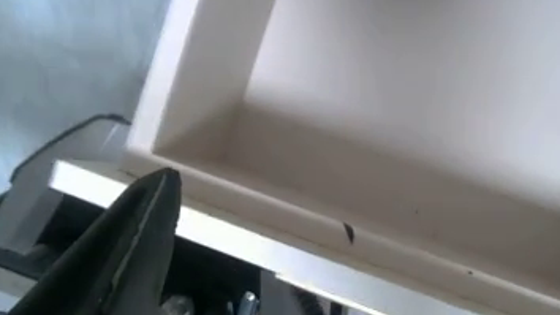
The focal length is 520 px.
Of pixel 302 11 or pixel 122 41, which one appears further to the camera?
pixel 122 41

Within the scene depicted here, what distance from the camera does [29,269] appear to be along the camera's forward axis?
1.380 ft

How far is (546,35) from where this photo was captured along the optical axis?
42.4 centimetres

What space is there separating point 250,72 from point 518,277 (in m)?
0.284

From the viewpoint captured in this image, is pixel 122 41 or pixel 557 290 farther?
pixel 122 41

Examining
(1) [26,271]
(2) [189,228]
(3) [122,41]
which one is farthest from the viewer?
(3) [122,41]

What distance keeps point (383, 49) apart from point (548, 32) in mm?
140

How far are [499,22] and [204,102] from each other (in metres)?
0.257

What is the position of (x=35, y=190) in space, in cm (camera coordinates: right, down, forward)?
(-29.0, 4.2, 65.3)

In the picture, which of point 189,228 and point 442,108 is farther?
point 442,108

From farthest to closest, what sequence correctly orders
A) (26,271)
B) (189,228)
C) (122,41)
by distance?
(122,41) > (26,271) > (189,228)

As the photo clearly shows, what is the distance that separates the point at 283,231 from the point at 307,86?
19.0cm

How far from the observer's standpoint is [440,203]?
432mm

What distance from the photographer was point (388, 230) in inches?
17.19

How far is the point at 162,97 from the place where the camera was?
356 millimetres

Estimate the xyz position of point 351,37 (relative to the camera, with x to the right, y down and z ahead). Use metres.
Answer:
(0.065, -0.106, 0.463)

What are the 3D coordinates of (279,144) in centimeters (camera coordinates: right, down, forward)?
(0.1, -1.0, 46.8)

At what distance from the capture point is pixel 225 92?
440mm

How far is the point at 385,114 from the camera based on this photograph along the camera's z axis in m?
0.451

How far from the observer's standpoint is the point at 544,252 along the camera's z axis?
1.325ft

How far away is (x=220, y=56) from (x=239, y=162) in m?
0.102

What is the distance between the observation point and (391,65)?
454 millimetres

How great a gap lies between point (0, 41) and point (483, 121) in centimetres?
86.7
